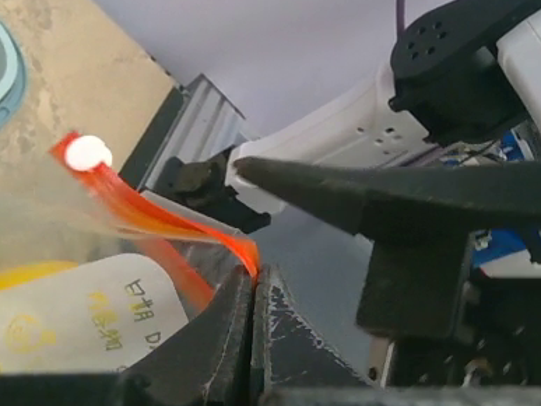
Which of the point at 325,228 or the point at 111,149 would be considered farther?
the point at 325,228

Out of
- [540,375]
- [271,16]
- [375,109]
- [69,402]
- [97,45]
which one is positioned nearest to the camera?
[69,402]

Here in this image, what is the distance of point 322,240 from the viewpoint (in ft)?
2.900

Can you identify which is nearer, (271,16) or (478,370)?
(478,370)

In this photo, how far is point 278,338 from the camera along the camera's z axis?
0.302ft

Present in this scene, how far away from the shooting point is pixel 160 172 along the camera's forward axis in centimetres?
68.0

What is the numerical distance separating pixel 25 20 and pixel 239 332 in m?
0.645

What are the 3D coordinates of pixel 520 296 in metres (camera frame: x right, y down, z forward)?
(0.088, 0.033, 0.189)

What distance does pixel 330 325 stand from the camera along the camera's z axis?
31.20 inches

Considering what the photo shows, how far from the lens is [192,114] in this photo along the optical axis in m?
0.781

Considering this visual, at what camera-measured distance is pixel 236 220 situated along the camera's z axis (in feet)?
1.820

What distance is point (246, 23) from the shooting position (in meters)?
0.769

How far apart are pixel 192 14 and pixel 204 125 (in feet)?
0.522

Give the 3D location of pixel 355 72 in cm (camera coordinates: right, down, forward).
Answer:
(12.6, -19.3, 79.2)

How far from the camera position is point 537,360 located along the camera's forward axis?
176 mm

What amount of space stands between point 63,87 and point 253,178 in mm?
495

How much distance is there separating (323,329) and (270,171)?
612 mm

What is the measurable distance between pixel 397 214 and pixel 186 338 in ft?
0.403

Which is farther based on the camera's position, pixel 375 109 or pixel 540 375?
pixel 375 109

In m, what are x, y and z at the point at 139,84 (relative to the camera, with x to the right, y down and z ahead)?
(-0.176, -0.159, 0.730)

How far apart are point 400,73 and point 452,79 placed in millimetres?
39

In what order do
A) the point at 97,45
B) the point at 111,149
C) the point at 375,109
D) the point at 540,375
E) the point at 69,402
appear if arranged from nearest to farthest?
the point at 69,402
the point at 540,375
the point at 375,109
the point at 111,149
the point at 97,45

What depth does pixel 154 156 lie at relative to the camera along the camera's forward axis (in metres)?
0.692
